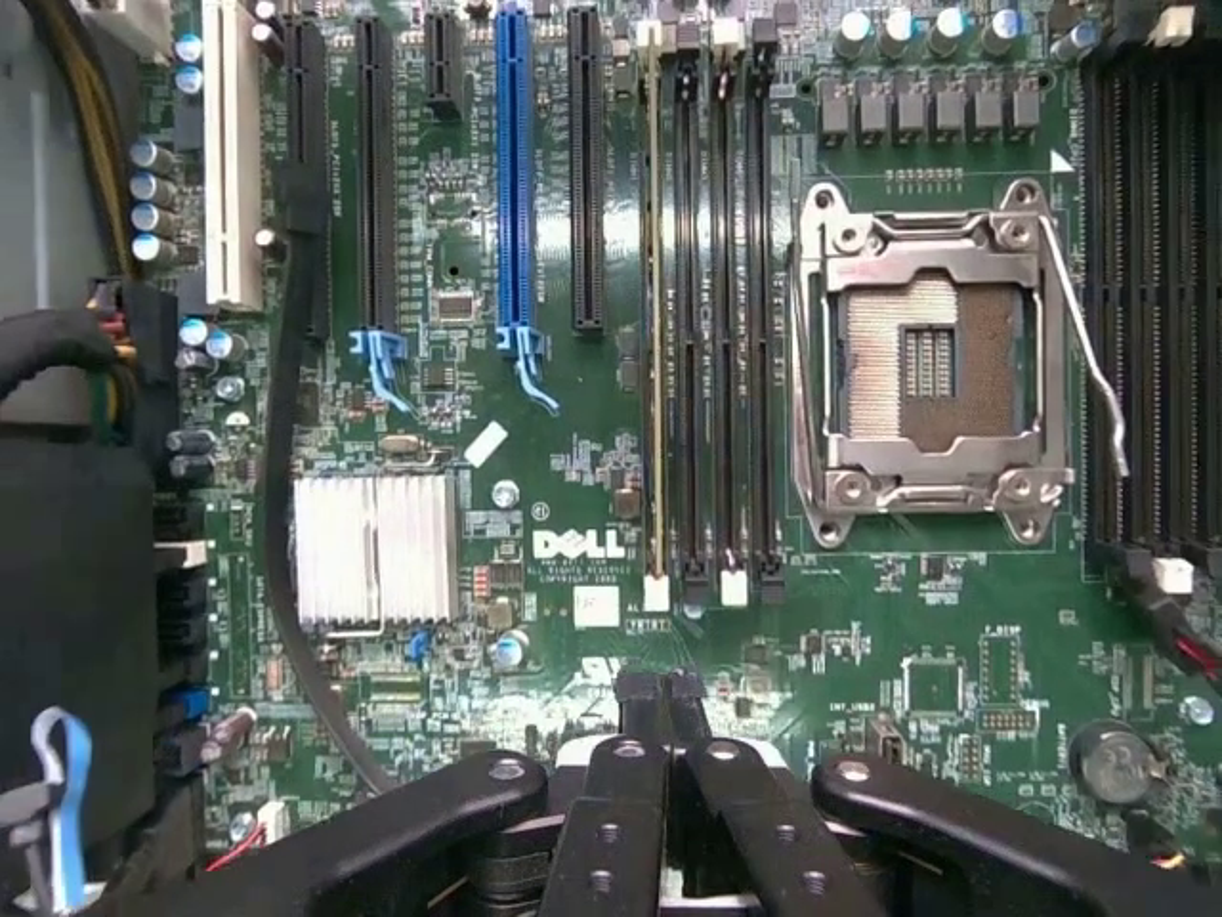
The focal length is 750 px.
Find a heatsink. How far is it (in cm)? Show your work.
Pixel: (375, 535)
Endpoints: (296, 554), (455, 554)
Span in the image = 455 − 296 = 159 px
True span ≈ 4.6 cm
Distance from the camera = focal length × true span / span in the image = 750 × 4.6 / 159 = 21.7 cm
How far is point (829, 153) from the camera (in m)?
0.214
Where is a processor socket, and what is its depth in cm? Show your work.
Pixel: (927, 316)
Endpoints: (938, 212), (944, 512)
Span in the image = √((944 − 938)² + (512 − 212)²) = 300 px
True span ≈ 8.4 cm
Distance from the camera = focal length × true span / span in the image = 750 × 8.4 / 300 = 21.0 cm
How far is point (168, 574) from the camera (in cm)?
21.9
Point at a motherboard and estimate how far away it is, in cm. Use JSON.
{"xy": [701, 373], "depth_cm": 21.5}
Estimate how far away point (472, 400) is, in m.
0.221
